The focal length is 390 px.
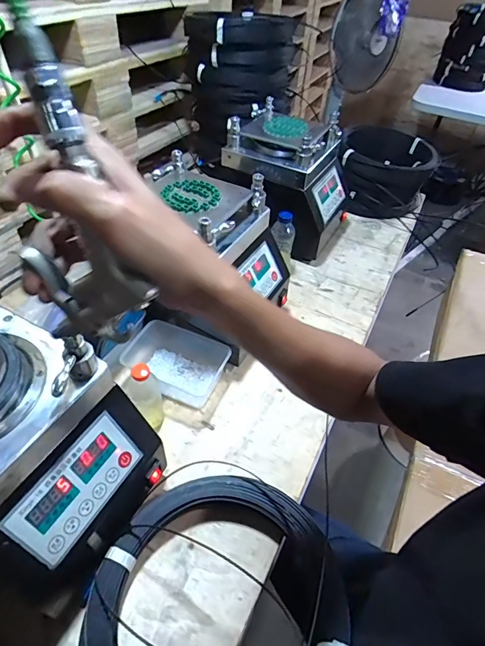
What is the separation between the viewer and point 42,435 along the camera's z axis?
0.405m

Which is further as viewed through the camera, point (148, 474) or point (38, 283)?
point (148, 474)

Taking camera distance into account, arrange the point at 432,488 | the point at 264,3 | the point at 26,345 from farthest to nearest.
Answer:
the point at 264,3 → the point at 432,488 → the point at 26,345

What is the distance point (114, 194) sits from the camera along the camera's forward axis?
0.715 feet

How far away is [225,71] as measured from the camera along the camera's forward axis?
109.1cm

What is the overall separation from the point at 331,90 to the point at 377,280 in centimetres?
140.6

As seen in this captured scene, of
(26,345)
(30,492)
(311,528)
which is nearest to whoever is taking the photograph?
(30,492)

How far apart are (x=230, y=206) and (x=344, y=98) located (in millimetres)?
1785

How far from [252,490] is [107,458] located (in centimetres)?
21.0

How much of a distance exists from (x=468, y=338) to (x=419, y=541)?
0.844m

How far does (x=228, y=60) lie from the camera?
41.93 inches

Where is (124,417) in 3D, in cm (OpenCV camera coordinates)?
(-15.2, 12.1, 49.9)

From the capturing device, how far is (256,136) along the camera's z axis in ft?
2.960

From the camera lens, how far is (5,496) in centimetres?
38.4

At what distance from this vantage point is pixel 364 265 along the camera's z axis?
3.386ft

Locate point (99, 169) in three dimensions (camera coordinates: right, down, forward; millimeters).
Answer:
(-82, -88, 222)

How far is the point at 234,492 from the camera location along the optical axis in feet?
1.817

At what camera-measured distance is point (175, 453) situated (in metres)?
0.637

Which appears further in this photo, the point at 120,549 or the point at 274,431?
the point at 274,431

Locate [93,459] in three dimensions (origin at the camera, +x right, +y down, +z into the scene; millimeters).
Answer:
(-179, 164, 466)

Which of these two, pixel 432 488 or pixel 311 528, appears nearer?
pixel 311 528

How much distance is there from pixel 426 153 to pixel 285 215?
739mm

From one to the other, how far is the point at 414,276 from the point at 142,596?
223.0 centimetres
